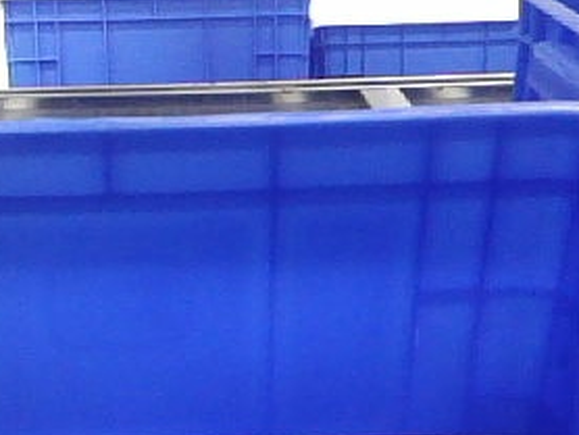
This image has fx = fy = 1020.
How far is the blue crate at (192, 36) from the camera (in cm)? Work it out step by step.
Physical size ≈ 36.6 cm
Edges: (8, 43), (310, 35)
Size in pixels = √((310 − 8)² + (43 − 35)²) = 302 px
Distance from the camera = focal length × physical size / size in pixels = 1020 × 36.6 / 302 = 123.6 cm
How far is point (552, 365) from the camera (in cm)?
44.8
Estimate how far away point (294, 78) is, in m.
1.25
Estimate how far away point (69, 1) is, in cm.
122.9
